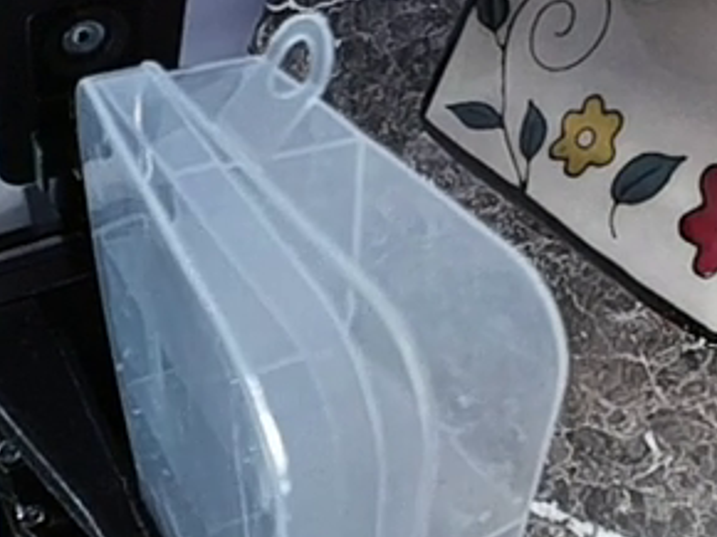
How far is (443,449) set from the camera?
0.215 feet

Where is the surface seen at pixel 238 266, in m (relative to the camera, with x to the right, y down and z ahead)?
(-0.010, 0.000, 0.068)

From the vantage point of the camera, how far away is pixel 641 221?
302 mm

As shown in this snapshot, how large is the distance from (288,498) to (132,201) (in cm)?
3.7

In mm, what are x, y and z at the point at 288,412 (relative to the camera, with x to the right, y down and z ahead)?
(-5, 10, 61)

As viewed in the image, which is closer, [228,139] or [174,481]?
[228,139]

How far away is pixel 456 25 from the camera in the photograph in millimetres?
401

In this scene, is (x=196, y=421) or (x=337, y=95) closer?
(x=196, y=421)

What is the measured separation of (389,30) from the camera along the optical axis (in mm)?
482

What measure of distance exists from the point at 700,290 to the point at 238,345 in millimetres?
243

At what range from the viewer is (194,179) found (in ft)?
0.25

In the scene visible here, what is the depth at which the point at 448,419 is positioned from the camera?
0.211 ft

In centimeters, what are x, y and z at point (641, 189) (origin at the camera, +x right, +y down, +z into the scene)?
(10.7, -2.9, 30.6)

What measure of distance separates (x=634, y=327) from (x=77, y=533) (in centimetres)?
22.2

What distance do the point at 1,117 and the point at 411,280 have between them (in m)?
0.10

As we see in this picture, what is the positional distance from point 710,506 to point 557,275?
11.8 centimetres

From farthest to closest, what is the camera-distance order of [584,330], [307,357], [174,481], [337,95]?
1. [337,95]
2. [584,330]
3. [174,481]
4. [307,357]

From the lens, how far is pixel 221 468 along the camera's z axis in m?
0.09

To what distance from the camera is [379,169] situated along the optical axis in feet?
0.25

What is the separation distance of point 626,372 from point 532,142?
0.350 feet

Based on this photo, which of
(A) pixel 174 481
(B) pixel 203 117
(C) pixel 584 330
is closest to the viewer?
(B) pixel 203 117

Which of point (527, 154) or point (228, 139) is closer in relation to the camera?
point (228, 139)

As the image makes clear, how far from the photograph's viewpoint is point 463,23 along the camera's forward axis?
0.40 m
